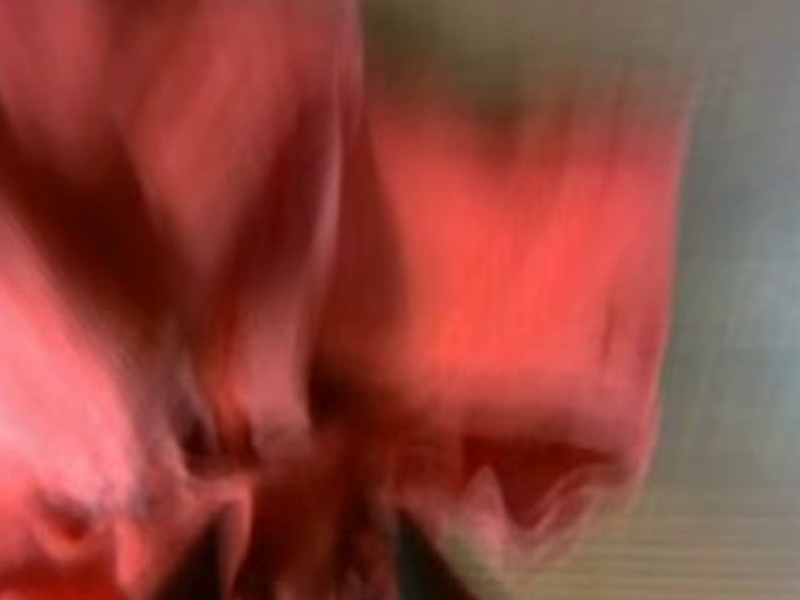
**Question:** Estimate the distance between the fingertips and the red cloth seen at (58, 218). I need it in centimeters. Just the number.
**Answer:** 6.3

